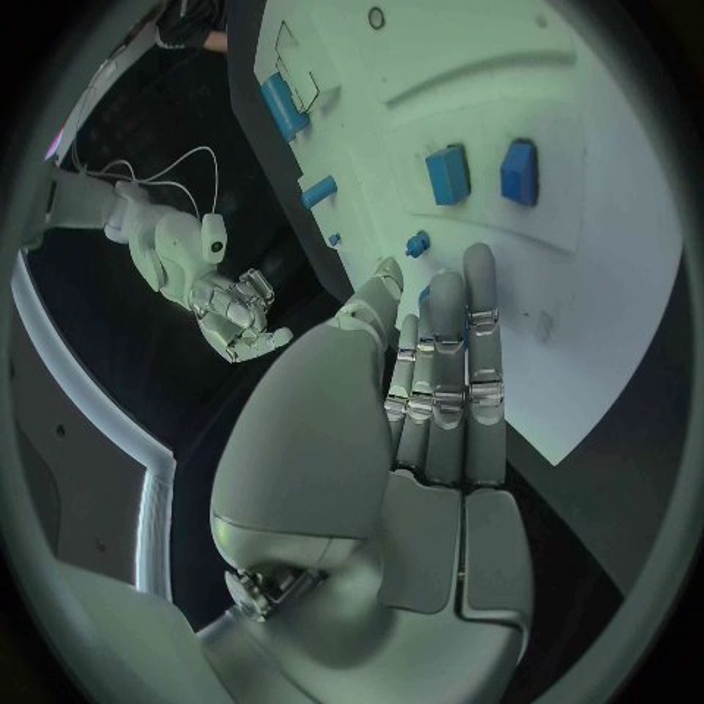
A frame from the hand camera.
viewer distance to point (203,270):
9.6 inches
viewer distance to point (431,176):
3.2 inches
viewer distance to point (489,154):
2.5 inches
